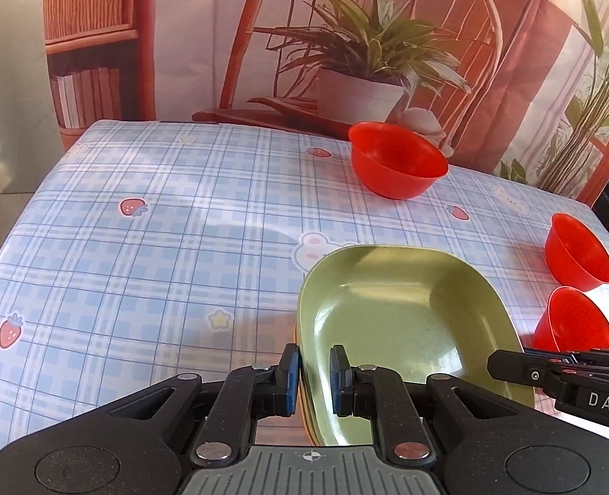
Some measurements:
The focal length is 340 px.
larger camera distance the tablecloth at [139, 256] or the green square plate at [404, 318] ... The tablecloth
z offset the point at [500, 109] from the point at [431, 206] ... 129 mm
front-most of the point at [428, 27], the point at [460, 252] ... The point at [460, 252]
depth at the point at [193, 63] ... 406 mm
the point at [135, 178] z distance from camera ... 298 mm
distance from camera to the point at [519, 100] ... 460 mm
